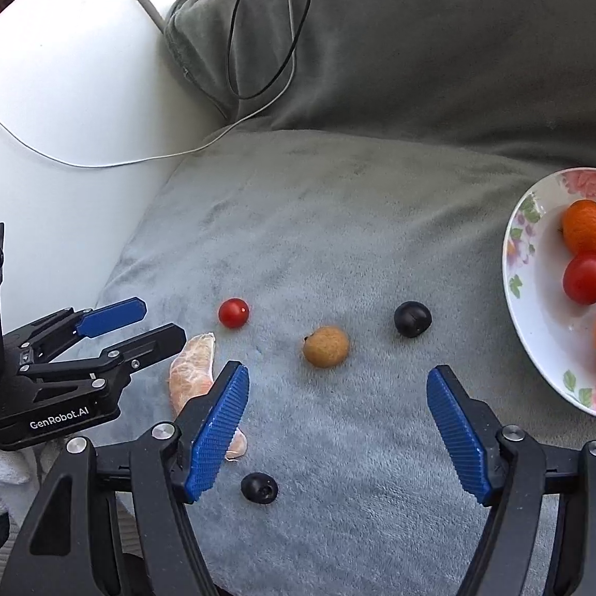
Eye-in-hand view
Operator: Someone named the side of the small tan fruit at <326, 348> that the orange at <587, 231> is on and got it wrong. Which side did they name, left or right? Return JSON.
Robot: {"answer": "left"}
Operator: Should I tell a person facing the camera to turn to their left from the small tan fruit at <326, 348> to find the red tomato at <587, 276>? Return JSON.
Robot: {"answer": "yes"}
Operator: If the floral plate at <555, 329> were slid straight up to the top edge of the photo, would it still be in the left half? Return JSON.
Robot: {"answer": "no"}
